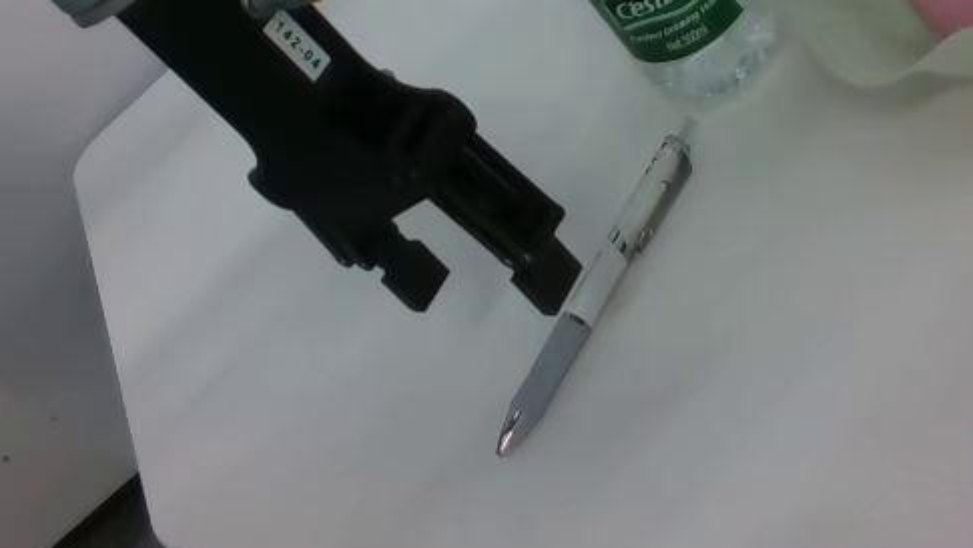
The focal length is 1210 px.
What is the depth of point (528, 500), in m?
0.41
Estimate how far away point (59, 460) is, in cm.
179.1
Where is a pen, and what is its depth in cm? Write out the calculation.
Pixel: (596, 294)
Edge pixels: (495, 452), (687, 139)
Span in pixels = √((687 - 495)² + (452 - 139)²) = 367 px
Actual span ≈ 13.8 cm
Distance = focal length × actual span / span in pixels = 1210 × 13.8 / 367 = 45.5 cm
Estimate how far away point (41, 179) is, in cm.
83.5
